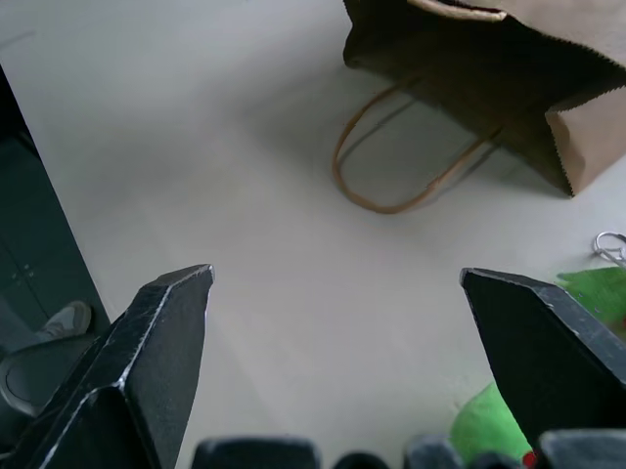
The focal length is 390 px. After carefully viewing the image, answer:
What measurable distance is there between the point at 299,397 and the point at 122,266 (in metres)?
0.140

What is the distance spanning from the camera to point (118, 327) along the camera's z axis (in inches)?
2.61

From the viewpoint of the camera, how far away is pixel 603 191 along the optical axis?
0.219 m

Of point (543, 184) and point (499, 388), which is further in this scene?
point (543, 184)

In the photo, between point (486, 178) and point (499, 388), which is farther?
point (486, 178)

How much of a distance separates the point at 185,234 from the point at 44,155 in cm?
16.3

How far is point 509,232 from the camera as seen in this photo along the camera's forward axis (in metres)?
0.214

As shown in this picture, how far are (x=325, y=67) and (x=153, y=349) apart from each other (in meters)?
0.302

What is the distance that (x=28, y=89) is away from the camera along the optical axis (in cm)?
37.2

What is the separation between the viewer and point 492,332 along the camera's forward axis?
0.290 feet

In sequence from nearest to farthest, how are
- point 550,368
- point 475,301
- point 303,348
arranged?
point 550,368, point 475,301, point 303,348

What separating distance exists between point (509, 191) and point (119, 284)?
240 millimetres

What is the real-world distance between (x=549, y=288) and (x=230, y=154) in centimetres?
24.0

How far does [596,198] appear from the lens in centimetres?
21.7

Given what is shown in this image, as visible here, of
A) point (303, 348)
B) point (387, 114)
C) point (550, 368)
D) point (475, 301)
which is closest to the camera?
point (550, 368)

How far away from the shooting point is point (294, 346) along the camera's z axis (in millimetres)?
195

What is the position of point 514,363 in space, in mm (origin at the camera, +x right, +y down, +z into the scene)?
(42, 27, 79)

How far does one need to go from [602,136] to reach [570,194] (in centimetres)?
3.7

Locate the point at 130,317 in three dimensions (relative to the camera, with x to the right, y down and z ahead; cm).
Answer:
(-3.2, 1.5, 6.8)

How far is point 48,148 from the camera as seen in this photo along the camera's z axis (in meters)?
0.317

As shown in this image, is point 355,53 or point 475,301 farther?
point 355,53

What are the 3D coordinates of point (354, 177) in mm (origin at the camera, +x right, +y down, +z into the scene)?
(30, -37, 252)

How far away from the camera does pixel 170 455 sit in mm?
67
